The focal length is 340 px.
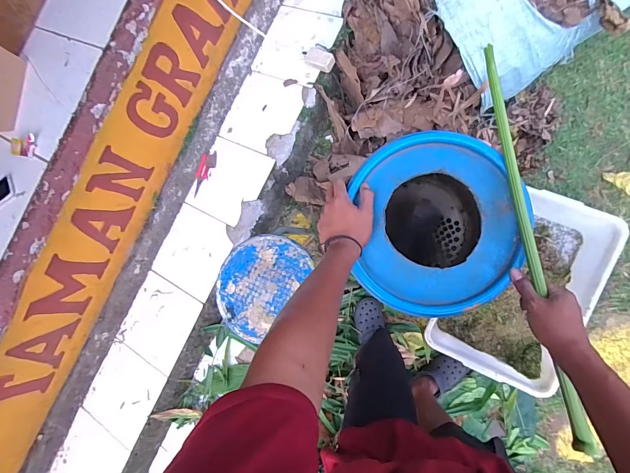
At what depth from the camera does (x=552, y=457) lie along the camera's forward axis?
123.2 cm

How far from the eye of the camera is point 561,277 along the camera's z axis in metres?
1.26

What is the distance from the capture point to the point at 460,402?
1.32 metres

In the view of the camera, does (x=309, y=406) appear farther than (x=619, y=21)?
No

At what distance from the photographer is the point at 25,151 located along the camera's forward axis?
1213 millimetres

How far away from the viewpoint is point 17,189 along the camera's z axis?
47.79 inches

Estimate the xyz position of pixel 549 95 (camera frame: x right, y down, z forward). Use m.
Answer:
(0.888, -0.536, 1.308)

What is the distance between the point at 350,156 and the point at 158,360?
1.11 meters

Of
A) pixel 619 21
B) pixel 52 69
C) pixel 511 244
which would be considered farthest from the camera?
pixel 52 69

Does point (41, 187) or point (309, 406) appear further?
point (41, 187)

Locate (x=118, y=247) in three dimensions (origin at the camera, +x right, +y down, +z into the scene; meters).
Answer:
(-0.806, 0.047, 1.413)

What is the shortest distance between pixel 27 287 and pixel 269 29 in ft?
4.44

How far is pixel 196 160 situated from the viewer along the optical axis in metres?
1.48

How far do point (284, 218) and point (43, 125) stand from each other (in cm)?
92.8

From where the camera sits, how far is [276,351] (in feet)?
1.07

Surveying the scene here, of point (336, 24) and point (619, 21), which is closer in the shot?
point (619, 21)

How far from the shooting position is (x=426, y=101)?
1194mm

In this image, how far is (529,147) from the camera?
1301mm

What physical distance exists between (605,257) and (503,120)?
0.93 m

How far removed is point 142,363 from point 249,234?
68.0 cm

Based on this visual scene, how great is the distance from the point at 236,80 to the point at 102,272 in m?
0.98

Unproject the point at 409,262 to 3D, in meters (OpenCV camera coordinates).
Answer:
(0.163, 0.046, 0.597)

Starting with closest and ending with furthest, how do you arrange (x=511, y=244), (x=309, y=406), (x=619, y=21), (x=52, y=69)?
(x=309, y=406) → (x=511, y=244) → (x=619, y=21) → (x=52, y=69)
